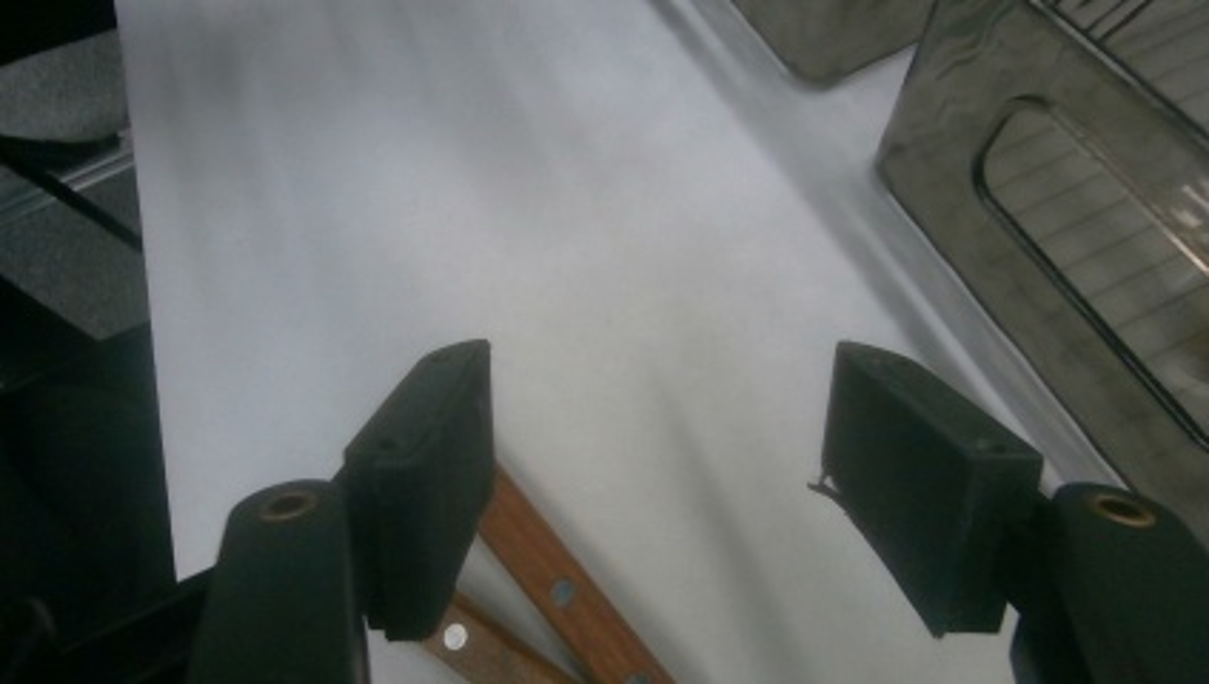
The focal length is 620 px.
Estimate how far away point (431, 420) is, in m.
0.074
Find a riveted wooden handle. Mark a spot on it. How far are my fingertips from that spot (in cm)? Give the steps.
Where the fingertips would meet: pixel (652, 378), depth ≈ 11.2 cm
Riveted wooden handle: pixel (577, 608), depth ≈ 14.8 cm
Forward = object depth - fingertip depth = 14.8 - 11.2 = 3.6 cm
Right of the fingertips ≈ -1.5 cm
Down from the fingertips ≈ 5.7 cm
Total distance = √(forward² + right² + down²) = √(3.6² + (-1.5)² + 5.7²) = 6.9 cm
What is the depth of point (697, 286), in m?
0.190
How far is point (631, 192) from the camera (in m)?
0.205
